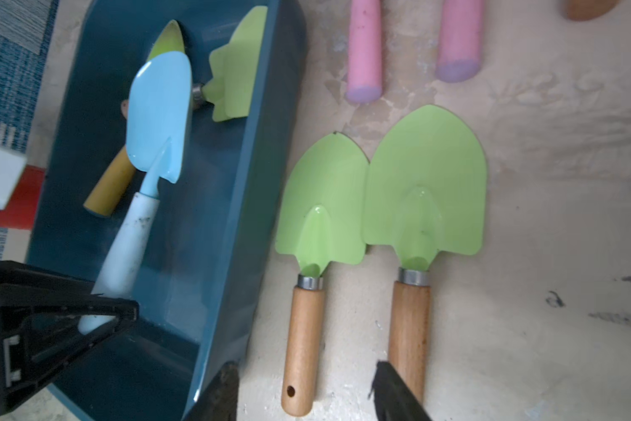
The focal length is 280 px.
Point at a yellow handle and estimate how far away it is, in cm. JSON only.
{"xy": [307, 300], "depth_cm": 19.5}
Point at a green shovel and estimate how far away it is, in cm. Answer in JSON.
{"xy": [427, 174], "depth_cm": 19.1}
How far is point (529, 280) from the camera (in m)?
0.16
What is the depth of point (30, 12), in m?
0.54
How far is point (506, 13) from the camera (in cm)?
18.5
